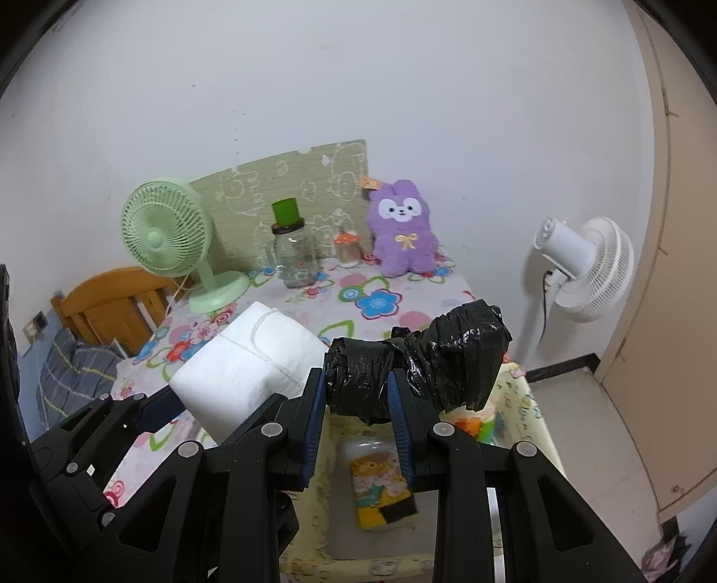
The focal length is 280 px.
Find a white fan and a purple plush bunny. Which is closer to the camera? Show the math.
White fan: at (591, 290), depth ≈ 46.3 cm
Purple plush bunny: at (397, 219), depth ≈ 53.6 cm
Depths: 46.3 < 53.6
Closer: white fan
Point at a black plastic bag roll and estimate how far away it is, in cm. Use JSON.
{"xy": [451, 361], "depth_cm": 12.1}
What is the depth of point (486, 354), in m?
0.12
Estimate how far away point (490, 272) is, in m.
0.73
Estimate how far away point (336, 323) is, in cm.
46.5
